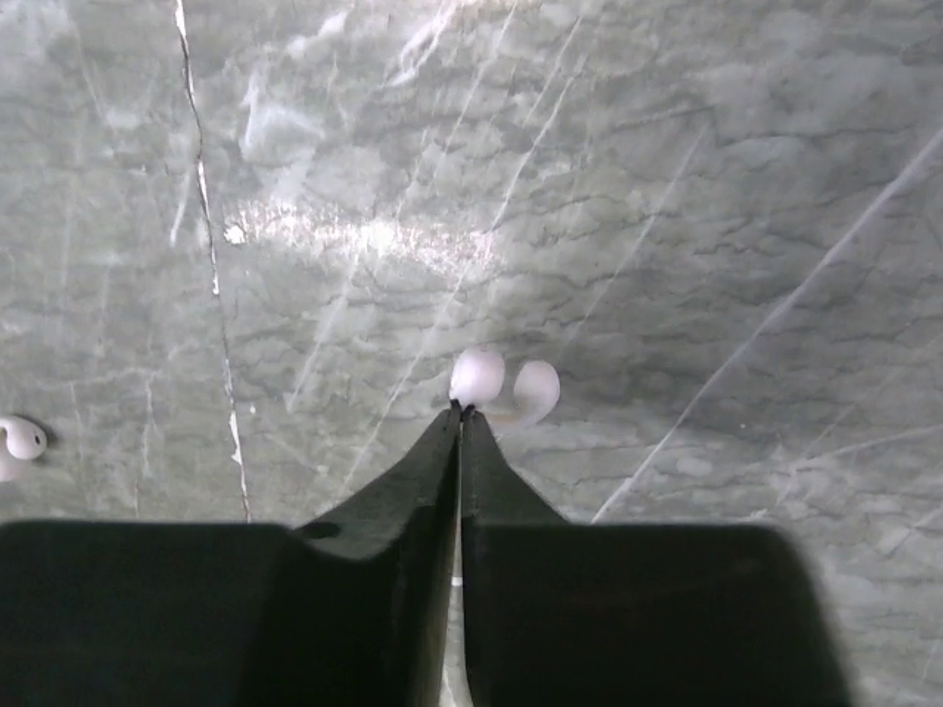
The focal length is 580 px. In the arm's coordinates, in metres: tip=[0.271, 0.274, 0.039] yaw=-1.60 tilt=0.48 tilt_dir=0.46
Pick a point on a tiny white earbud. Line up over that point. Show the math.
Tiny white earbud: at (27, 441)
Going straight down, the gripper lands at: (475, 395)
Offset right in the image ≈ -0.177 m
Offset up in the image ≈ -0.045 m
Image right, in the arm's axes = (cos(yaw), sin(yaw)) = (cos(-1.60), sin(-1.60)) = (-0.029, -1.000)
Image up, in the arm's axes = (-sin(yaw), cos(yaw)) = (1.000, -0.029)
Move = offset right × image right + offset up × image up = -0.177 × (-0.029, -1.000) + (-0.045) × (1.000, -0.029) = (-0.040, 0.178) m
New position = tip + move = (0.271, 0.274) + (-0.040, 0.178) = (0.231, 0.452) m
Distance to move = √((-0.040)² + 0.178²) = 0.182 m
Already lined up (within 0.02 m)? 0.182 ≥ 0.02, so no
